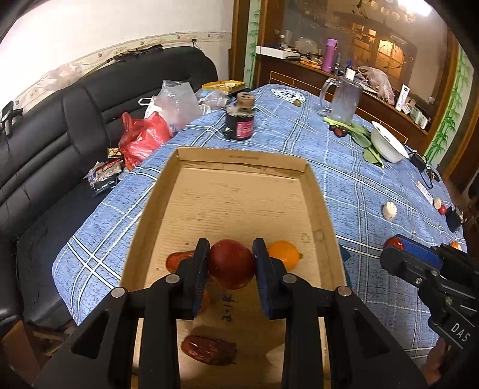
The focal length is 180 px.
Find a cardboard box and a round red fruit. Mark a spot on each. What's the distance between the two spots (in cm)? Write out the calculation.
Cardboard box: pixel (239, 159), depth: about 27.0 cm
Round red fruit: pixel (232, 263), depth: about 9.9 cm
Difference across the image: about 9.3 cm
Depth difference = 27.0 - 9.9 = 17.1 cm
Total distance = sqrt(difference across the image^2 + depth difference^2) = sqrt(9.3^2 + 17.1^2) = 19.5 cm
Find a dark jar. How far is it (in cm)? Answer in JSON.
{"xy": [240, 121], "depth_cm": 32.1}
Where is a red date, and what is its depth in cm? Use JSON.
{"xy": [208, 350], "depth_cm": 10.8}
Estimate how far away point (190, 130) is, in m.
0.35
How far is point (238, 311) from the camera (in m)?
0.15
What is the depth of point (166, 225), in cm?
21.3
